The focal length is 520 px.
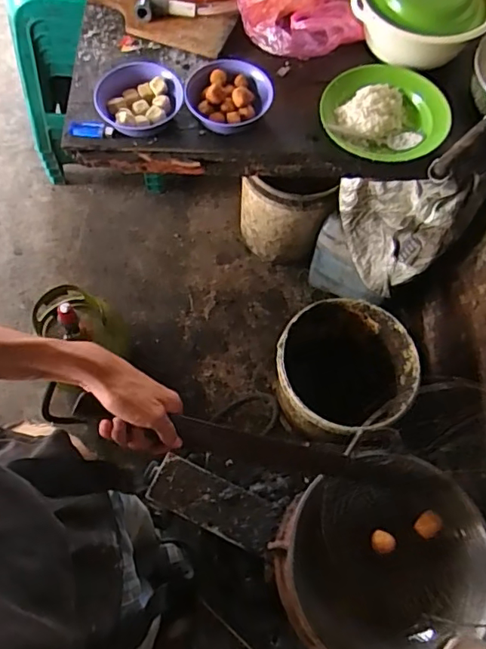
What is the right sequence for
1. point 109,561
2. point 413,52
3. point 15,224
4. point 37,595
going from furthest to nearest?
point 15,224, point 413,52, point 109,561, point 37,595

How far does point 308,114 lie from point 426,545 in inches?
28.54

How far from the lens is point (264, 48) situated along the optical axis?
99.8 cm

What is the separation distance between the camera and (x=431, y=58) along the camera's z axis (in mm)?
977

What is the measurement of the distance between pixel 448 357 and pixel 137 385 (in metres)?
1.213

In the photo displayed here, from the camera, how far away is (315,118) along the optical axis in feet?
3.100

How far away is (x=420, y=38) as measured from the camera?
94.0 cm

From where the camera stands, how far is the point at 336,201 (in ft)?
4.478

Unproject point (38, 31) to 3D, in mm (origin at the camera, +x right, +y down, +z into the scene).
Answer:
(-507, -722, 1279)

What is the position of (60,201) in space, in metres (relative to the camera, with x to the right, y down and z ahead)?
(-0.614, -0.412, 1.729)

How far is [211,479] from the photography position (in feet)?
2.825

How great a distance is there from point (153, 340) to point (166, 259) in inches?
11.04

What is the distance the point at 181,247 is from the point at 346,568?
1186 millimetres

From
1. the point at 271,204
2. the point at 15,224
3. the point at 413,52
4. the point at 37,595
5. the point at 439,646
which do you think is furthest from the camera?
the point at 15,224

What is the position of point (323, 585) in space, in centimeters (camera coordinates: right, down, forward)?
(11.4, 37.5, 74.7)

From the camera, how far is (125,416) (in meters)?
0.503

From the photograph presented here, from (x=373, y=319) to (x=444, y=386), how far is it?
393mm

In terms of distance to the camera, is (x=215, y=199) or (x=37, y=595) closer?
(x=37, y=595)

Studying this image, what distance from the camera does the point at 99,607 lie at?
1.424 feet

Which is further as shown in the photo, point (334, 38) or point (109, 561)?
point (334, 38)

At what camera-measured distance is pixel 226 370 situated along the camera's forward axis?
5.093 ft

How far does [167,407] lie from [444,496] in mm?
425
